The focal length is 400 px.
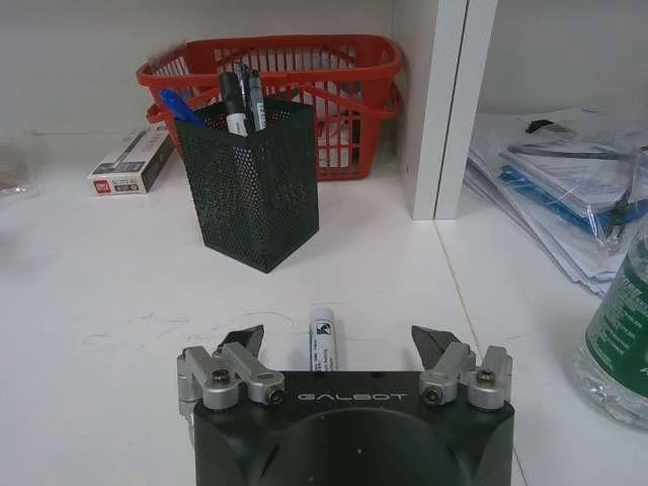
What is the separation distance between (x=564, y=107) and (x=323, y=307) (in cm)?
46.4

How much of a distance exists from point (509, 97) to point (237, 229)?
421mm

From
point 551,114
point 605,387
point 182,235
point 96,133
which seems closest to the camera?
point 605,387

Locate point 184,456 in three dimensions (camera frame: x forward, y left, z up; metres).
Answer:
(0.193, 0.066, -0.103)

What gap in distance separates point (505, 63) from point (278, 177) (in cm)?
38.3

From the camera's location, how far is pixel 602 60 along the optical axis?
19.03 inches

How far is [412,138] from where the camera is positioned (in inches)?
13.59

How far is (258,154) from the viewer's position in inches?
9.83

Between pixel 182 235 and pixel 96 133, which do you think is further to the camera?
pixel 96 133

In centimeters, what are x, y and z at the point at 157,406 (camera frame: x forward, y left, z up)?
(21.5, 8.9, -8.7)

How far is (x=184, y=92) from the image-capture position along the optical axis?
0.35m

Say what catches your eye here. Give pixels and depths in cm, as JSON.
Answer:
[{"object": "white-barrelled marker", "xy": [322, 339], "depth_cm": 22.8}, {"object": "pen holder", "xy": [250, 182], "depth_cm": 25.9}]

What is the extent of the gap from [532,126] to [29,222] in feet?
1.72

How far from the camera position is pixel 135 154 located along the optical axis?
435 mm

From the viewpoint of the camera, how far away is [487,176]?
1.244 ft

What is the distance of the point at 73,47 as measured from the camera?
0.49 metres

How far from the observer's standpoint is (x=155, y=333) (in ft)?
0.84

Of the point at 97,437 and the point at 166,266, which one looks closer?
the point at 97,437
